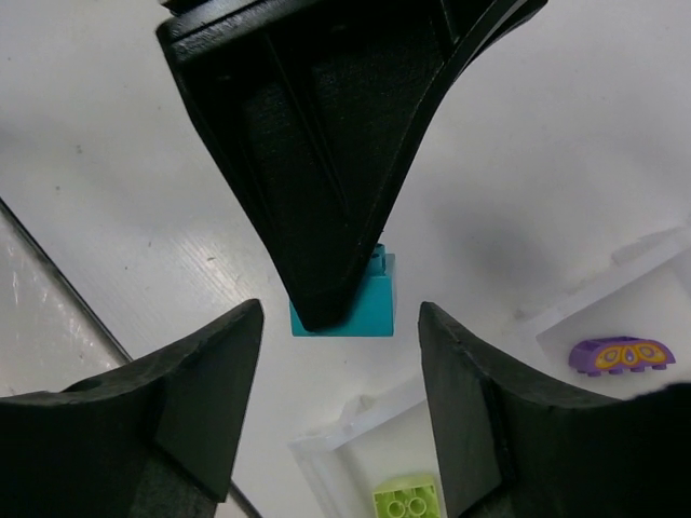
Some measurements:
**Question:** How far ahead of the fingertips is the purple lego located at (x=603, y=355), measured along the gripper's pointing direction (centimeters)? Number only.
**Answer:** 6.0

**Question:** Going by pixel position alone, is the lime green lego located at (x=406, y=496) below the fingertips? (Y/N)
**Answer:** Y

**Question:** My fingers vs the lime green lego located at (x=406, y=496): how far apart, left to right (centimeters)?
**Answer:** 4.5 to the right

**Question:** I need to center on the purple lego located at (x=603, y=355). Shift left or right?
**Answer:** right

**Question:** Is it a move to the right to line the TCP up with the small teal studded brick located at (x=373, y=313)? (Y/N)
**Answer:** Y

